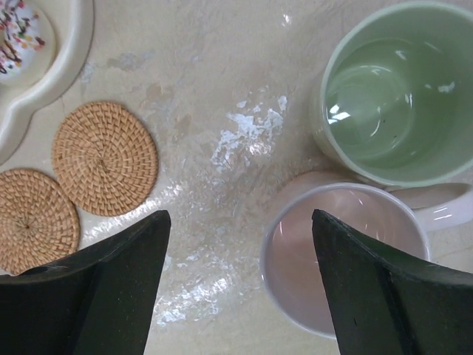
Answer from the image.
Suppose the robot spins its wrist half a turn around the camera's viewing axis. Would the sprinkled donut seen at <26, 49> then appear right or left of the green mug seen at <392, 105>?
a. right
b. left
a

With x set to the sprinkled donut seen at <26, 49>'s center column, would img[:, x:] contain the green mug seen at <392, 105>'s center?
a. yes
b. no
a

If you rotated this photo by 180 degrees, would the sprinkled donut seen at <26, 49> be the lower of the two, compared with the green mug seen at <392, 105>?
a. yes
b. no
a

